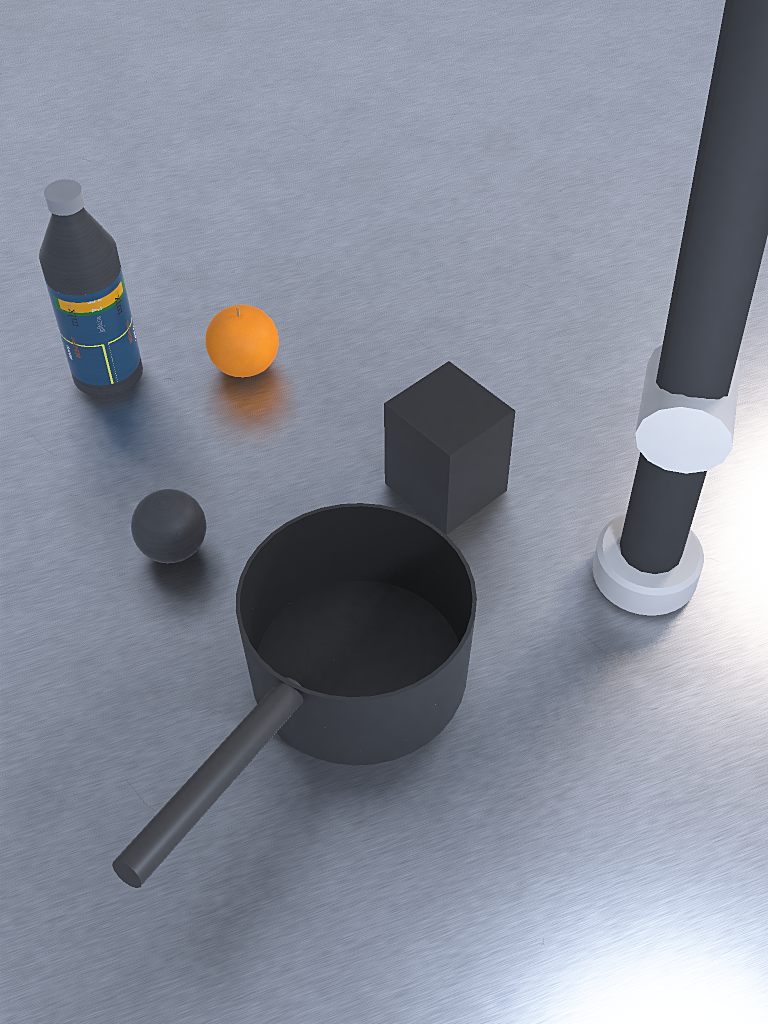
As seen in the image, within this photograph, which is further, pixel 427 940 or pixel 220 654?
pixel 220 654

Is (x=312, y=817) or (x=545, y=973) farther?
(x=312, y=817)

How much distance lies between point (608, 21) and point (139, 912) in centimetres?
119.9

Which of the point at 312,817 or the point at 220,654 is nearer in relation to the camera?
the point at 312,817

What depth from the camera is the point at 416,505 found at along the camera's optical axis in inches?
41.45

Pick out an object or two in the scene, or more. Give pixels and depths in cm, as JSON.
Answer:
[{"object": "pot", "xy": [336, 637], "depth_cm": 97.4}, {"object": "ball", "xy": [168, 526], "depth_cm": 98.2}]

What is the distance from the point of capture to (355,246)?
4.185 ft

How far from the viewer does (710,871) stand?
857mm

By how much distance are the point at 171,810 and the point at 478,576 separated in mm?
350

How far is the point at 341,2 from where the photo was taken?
157.4 centimetres

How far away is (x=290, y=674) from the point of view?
95.3 cm

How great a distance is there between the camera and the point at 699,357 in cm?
79.4

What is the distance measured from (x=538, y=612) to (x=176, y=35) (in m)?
0.928

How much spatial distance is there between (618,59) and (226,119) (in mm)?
470

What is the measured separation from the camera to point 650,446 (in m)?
0.851

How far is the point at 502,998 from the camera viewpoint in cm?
80.5

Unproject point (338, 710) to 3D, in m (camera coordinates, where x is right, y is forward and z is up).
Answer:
(-0.031, 0.846, -0.133)

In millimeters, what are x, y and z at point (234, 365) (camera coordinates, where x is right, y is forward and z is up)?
(-134, 1124, 131)
